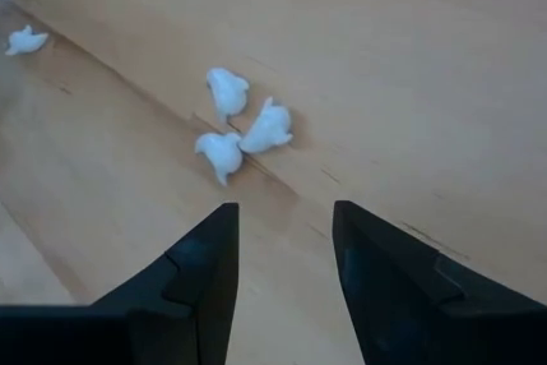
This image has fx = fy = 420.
Would a 53 mm forward shift leave the gripper's fingertips short of the white Halloween decoration trinket at column 217, row 146? Return a boolean.
Answer:
true
Is the white Halloween decoration trinket at column 217, row 146 within 50 mm of the line the gripper points along? Return a boolean.
Answer:
true
Which 3D move takes the small white trinket at column 228, row 86 to the white Halloween decoration trinket at column 217, row 146, stated as camera left/right, up/down and forward/back distances?
Answer:
5 mm left, 28 mm down, 0 mm forward
